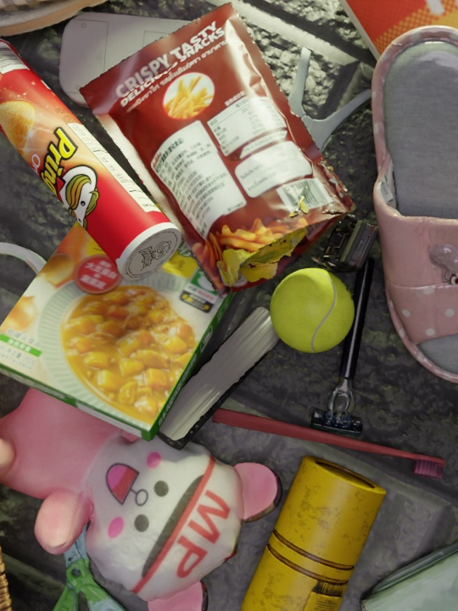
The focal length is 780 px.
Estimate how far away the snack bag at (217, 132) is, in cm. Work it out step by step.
Opposite edges: (148, 44), (291, 260)
Real size across the line of sight ≈ 19.2 cm
Size in the image = √((291 − 148)² + (260 − 44)²) = 259 px
Distance from the camera = focal length × real size ÷ size in the image = 780 × 19.2 ÷ 259 = 57.8 cm
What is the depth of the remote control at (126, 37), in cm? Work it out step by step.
Opposite edges: (81, 106), (192, 22)
Real size across the line of sight ≈ 11.2 cm
Size in the image = √((192 − 81)² + (106 − 22)²) = 139 px
Distance from the camera = focal length × real size ÷ size in the image = 780 × 11.2 ÷ 139 = 62.8 cm
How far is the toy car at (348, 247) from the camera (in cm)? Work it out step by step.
Opposite edges: (355, 216), (334, 271)
Real size across the line of sight ≈ 4.5 cm
Size in the image = √((355 − 334)² + (271 − 216)²) = 59 px
Distance from the camera = focal length × real size ÷ size in the image = 780 × 4.5 ÷ 59 = 59.5 cm
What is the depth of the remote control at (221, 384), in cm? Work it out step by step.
Opposite edges: (271, 319), (162, 439)
Real size across the line of sight ≈ 12.3 cm
Size in the image = √((271 − 162)² + (439 − 319)²) = 162 px
Distance from the camera = focal length × real size ÷ size in the image = 780 × 12.3 ÷ 162 = 59.2 cm
